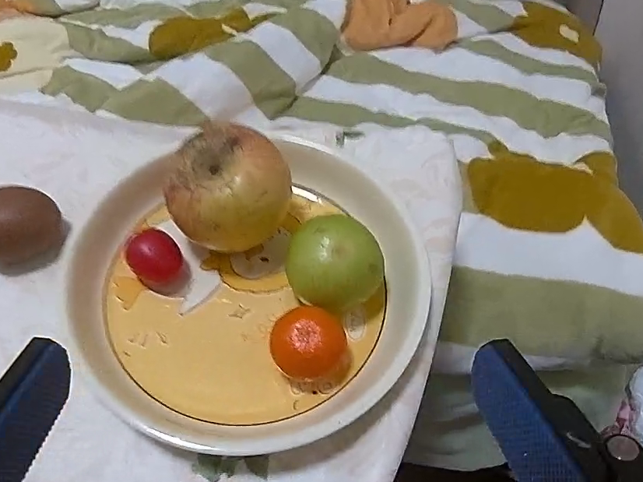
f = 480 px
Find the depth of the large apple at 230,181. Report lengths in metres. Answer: 0.243 metres
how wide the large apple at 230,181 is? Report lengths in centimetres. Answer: 6.7 centimetres
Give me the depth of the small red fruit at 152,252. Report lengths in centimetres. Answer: 26.0 centimetres
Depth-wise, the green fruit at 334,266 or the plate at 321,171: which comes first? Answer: The green fruit
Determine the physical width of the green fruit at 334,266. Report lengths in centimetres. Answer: 4.9 centimetres
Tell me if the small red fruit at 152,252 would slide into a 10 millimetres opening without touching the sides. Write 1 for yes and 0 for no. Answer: 0
